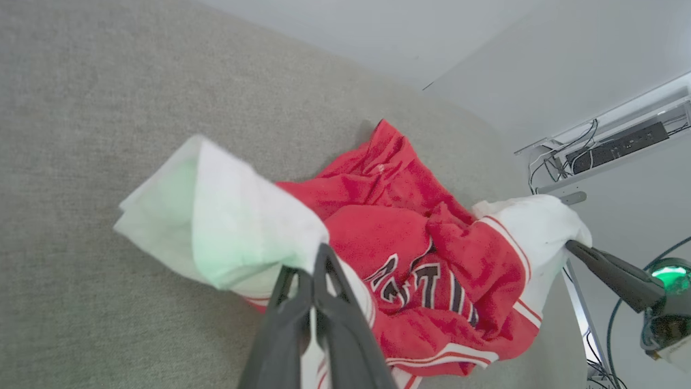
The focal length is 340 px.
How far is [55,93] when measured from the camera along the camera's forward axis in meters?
0.170

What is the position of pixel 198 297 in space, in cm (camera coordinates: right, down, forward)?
(-8.1, 5.8, 17.9)

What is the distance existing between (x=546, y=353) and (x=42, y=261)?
0.522 meters

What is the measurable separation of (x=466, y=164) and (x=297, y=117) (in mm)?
273

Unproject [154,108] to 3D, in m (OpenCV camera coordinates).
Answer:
(-0.121, -0.055, 0.205)

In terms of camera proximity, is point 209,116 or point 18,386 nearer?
point 18,386

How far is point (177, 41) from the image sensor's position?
237 mm

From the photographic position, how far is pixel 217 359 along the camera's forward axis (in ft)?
0.574

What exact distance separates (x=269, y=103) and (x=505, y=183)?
0.404m

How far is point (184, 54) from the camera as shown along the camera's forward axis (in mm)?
236

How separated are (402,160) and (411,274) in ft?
0.359

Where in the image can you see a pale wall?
(491, 27)

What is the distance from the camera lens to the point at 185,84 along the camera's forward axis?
0.745 feet

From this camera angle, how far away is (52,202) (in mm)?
151

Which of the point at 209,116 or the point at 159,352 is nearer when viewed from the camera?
the point at 159,352

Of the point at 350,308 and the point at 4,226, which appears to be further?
the point at 4,226

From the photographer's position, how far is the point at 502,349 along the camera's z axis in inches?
11.03

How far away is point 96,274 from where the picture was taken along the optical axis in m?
0.152
